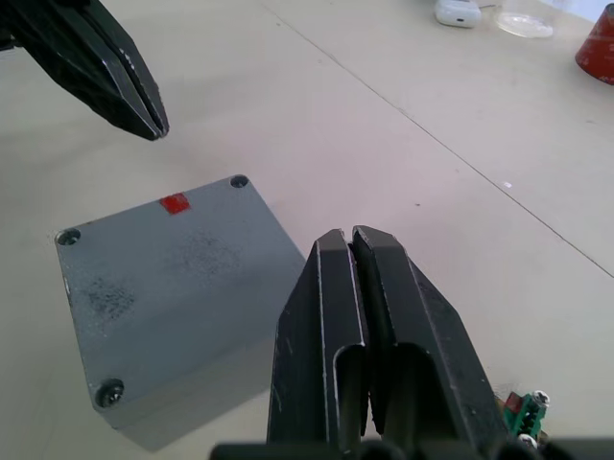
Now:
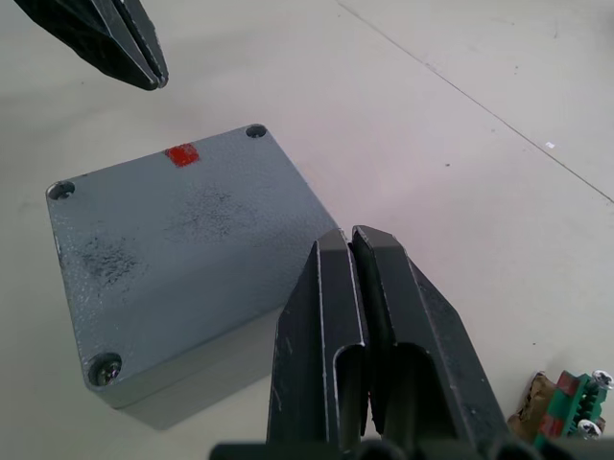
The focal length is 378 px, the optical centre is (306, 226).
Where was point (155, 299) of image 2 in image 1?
[152, 332]
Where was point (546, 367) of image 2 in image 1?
[498, 388]
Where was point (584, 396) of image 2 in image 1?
[527, 413]
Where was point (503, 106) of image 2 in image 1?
[466, 149]
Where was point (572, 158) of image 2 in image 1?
[527, 197]
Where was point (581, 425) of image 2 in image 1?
[521, 439]
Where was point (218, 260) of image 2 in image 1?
[206, 297]
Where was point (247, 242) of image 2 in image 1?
[231, 282]
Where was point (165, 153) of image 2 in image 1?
[159, 202]
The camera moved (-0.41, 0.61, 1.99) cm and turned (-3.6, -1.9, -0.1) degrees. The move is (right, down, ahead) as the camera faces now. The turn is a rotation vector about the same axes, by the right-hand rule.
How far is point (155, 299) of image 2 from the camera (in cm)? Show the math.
Same point in image 1: (152, 332)
Lens distortion: small
Corrected for the turn = (152, 332) rotated by (3.6, 1.9, 0.1) degrees = (168, 305)
Disparity in x = 168 − 155 = 13 px
Pixels from centre = 168 − 306 = -138 px
Depth = (focal length × move right − pixels from centre × move ahead) ÷ disparity = (378 × (-0.41) − (-138) × 1.99) ÷ 13 = (-154.98 − (-274.62)) ÷ 13 = 119.64 ÷ 13 = 9.2 cm
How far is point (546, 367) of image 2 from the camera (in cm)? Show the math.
Same point in image 1: (498, 388)
Lens distortion: small
Corrected for the turn = (498, 388) rotated by (3.6, 1.9, 0.1) degrees = (509, 363)
Disparity in x = 509 − 546 = -37 px
Pixels from centre = 509 − 306 = 203 px
Depth = (focal length × move right − pixels from centre × move ahead) ÷ disparity = (378 × (-0.41) − 203 × 1.99) ÷ (-37) = (-154.98 − 403.97) ÷ (-37) = -558.95 ÷ (-37) = 15.1 cm
